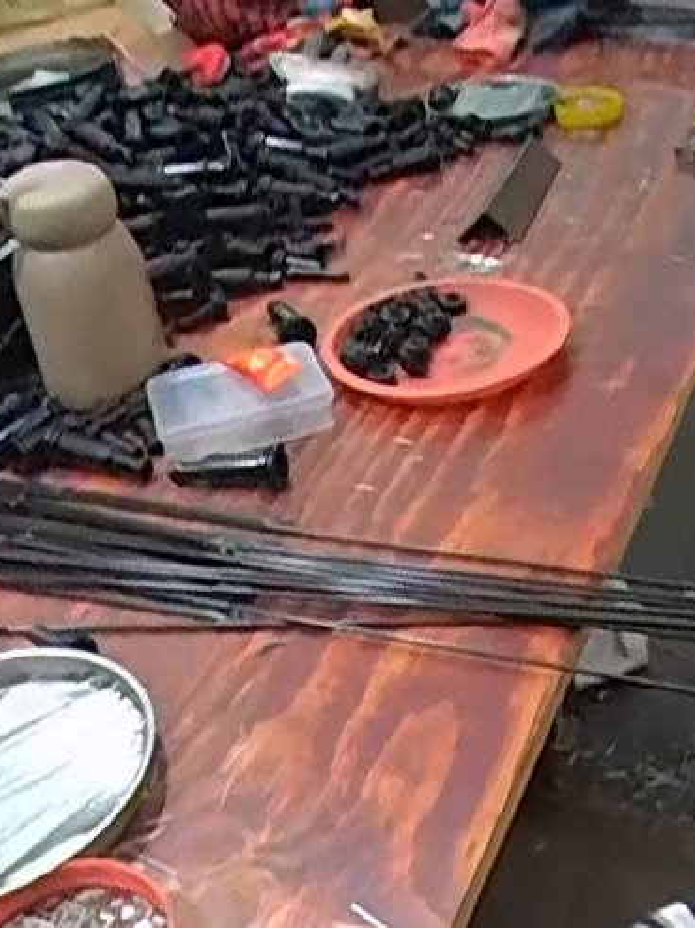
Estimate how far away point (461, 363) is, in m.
0.727
